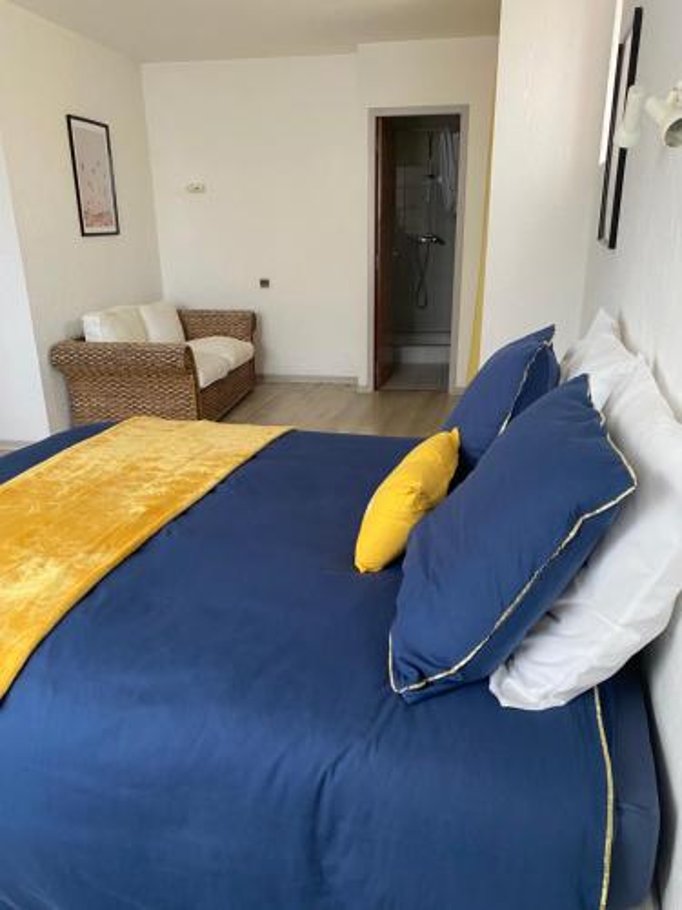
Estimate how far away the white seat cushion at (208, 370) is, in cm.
466.0
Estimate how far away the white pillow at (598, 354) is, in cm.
179.5
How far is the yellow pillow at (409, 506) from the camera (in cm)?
155.2
